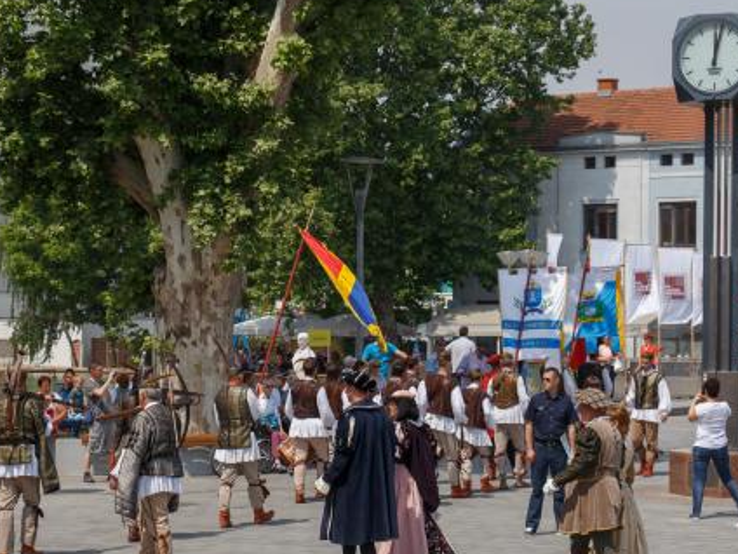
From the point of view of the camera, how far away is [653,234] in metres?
66.3

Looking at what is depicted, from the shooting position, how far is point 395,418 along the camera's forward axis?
1510cm

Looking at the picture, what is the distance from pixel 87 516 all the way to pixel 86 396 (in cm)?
1088

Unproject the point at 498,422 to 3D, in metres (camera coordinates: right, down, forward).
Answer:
(1.71, 1.91, 23.82)

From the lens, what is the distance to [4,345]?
74.6 metres

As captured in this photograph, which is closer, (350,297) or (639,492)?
(639,492)

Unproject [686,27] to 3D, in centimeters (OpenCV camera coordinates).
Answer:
(416, -327, 2365)

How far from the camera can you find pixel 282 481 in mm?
25712

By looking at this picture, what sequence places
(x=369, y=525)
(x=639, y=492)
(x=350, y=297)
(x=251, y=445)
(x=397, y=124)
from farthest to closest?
(x=397, y=124), (x=350, y=297), (x=639, y=492), (x=251, y=445), (x=369, y=525)

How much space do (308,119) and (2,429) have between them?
1120cm

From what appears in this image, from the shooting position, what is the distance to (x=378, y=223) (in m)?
53.7

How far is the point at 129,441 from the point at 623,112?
56.1m

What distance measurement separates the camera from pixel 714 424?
2006cm

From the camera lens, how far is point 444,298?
62535mm

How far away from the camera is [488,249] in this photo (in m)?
55.8

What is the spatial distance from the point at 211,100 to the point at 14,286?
4124 centimetres

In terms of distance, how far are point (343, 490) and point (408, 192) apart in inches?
1594

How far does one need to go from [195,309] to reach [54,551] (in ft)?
33.0

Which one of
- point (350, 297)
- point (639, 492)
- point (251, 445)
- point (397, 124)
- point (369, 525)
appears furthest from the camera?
point (397, 124)

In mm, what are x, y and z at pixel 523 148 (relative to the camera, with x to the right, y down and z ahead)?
(4942, -4104, 58019)

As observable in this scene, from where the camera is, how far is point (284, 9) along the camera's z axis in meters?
26.1

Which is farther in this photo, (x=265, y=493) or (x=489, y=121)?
(x=489, y=121)
